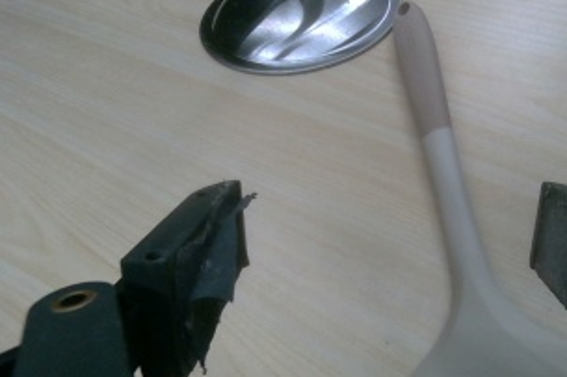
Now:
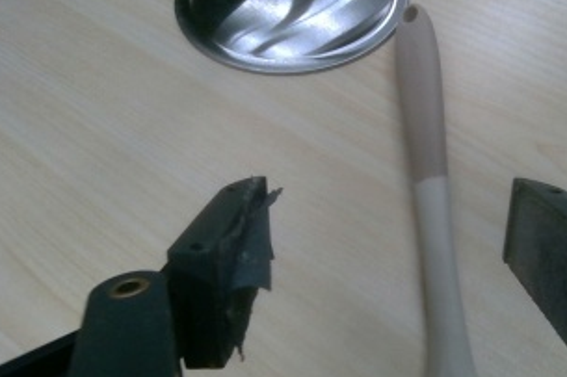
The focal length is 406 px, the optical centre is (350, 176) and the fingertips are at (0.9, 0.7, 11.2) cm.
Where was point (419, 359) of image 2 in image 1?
[445, 304]
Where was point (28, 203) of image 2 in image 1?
[86, 197]
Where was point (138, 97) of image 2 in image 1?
[173, 106]
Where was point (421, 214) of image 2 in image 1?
[430, 163]
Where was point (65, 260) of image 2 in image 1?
[118, 237]
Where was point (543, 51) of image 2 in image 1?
[541, 27]
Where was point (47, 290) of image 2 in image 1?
[104, 262]
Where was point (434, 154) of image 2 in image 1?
[435, 111]
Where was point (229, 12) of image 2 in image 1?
[248, 30]
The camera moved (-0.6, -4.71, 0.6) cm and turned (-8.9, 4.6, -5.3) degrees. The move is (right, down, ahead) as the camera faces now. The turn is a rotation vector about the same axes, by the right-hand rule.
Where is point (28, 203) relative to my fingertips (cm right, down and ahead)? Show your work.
Same point in image 1: (86, 197)
Lens distortion: small
Without the rotation = (86, 197) rotated by (8.9, -4.6, 5.3) degrees = (36, 105)
Parallax in y = 105 - 203 = -98 px
Pixels from centre = 105 - 176 = -71 px
Depth = (focal length · move down - pixels from centre · move ahead) / parallax = (406 · (-4.71) - (-71) · 0.6) / (-98) = (-1912.26 - (-42.6)) / (-98) = -1869.66 / (-98) = 19.1 cm
Right of the camera ≈ -15.3 cm
Down from the camera ≈ 1.3 cm
From the fingertips = (right, down, depth) - fingertips = (-15.3, 1.3, 19.1) - (0.9, 0.7, 11.2) = (-16.2, 0.6, 7.9) cm
Between the fingers? no
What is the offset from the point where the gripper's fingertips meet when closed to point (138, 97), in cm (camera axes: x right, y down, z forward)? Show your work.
Same point in image 1: (173, 106)
Lens distortion: small
Without the rotation = (173, 106) rotated by (8.9, -4.6, 5.3) degrees = (135, 15)
Parallax in y = 15 - 97 = -82 px
Pixels from centre = 15 - 176 = -161 px
Depth = (focal length · move down - pixels from centre · move ahead) / parallax = (406 · (-4.71) - (-161) · 0.6) / (-82) = (-1912.26 - (-96.6)) / (-82) = -1815.66 / (-82) = 22.1 cm
Right of the camera ≈ -11.7 cm
Down from the camera ≈ -4.3 cm
From the fingertips = (right, down, depth) - fingertips = (-11.7, -4.3, 22.1) - (0.9, 0.7, 11.2) = (-12.6, -5.0, 10.9) cm
Between the fingers? no
